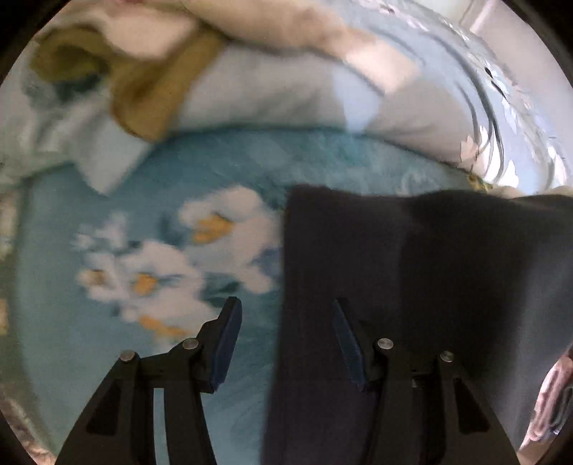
Which of the spot at pixel column 330, row 190 or the spot at pixel column 223, row 364 is the shorter distance from the camera?
=> the spot at pixel column 223, row 364
Tell me whether the spot at pixel column 393, row 325 is closer to the camera than the spot at pixel column 210, row 327. True or false?
=> false
What is the depth value of the spot at pixel column 140, row 303 in inches?
=> 6.5 inches
Next, the distance between the spot at pixel column 393, row 325 and the spot at pixel column 330, row 190. I need it in inches.
=> 5.0 inches
